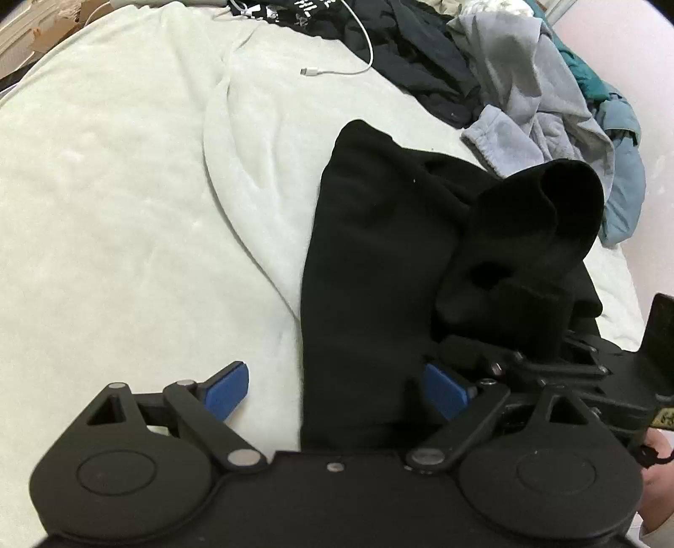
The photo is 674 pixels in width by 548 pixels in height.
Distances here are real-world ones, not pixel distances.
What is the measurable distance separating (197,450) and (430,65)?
58.6cm

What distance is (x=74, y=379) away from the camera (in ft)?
0.459

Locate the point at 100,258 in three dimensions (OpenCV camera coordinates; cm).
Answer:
(-16.4, -2.0, 17.3)

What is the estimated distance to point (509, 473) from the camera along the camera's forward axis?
49 mm

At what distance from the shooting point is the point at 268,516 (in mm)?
43

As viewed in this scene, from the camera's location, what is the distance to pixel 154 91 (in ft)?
0.786

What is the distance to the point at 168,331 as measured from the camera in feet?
0.581

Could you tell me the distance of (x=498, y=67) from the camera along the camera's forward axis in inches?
16.85

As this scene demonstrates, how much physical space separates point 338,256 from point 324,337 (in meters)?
0.060

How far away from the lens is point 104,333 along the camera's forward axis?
0.159 metres

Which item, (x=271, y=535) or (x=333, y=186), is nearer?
(x=271, y=535)

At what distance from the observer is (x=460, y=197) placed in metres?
0.274

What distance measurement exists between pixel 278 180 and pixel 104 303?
0.166 meters

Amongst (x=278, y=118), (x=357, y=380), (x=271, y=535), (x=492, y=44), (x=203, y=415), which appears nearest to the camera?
(x=271, y=535)

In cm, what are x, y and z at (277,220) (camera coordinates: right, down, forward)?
(-4.6, -5.1, 23.5)

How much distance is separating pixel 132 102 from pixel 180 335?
0.806ft

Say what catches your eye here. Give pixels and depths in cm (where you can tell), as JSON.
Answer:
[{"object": "black garment", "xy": [379, 261], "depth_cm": 22.6}, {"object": "white charging cable", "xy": [309, 71]}, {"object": "pale green blanket", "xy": [126, 189], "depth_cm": 19.8}]

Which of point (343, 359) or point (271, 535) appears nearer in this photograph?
point (271, 535)
